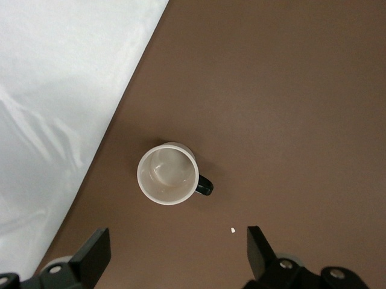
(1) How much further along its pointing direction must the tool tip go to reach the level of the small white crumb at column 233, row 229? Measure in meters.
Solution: 0.276 meters
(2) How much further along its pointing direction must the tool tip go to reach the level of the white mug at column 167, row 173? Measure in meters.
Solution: 0.278 meters
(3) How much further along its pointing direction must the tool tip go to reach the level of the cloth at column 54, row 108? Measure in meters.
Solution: 0.284 meters
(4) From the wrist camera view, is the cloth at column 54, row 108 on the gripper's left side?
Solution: yes
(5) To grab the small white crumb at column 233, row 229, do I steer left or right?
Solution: right
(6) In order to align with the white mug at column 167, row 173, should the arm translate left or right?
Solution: left
